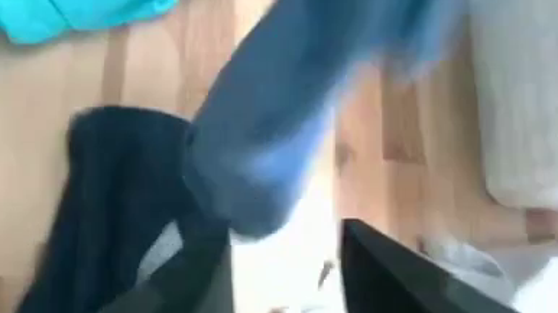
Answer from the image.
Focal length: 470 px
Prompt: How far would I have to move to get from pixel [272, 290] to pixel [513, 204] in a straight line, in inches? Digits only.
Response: 8.7

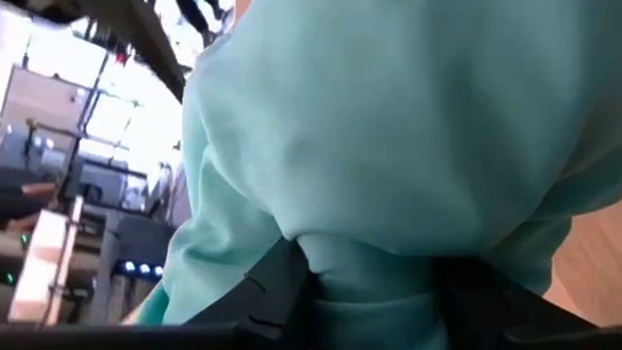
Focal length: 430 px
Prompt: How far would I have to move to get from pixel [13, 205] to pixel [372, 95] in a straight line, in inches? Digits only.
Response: 178.0

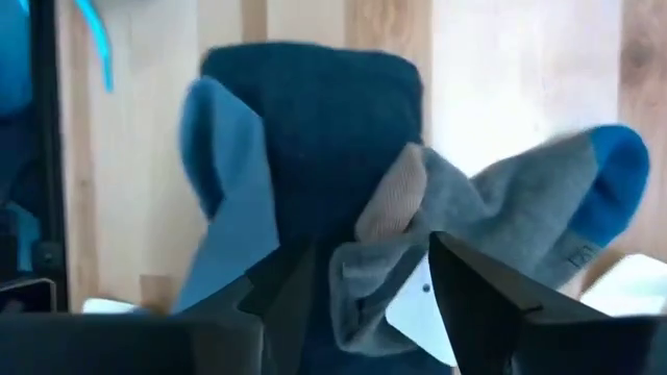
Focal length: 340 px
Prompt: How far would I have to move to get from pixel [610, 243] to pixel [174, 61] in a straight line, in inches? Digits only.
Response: 9.7

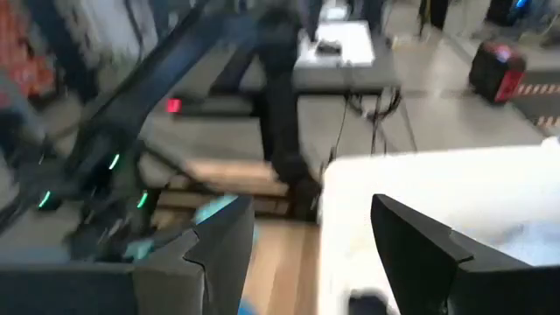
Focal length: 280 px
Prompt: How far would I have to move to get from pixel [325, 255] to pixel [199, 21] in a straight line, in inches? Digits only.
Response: 11.4

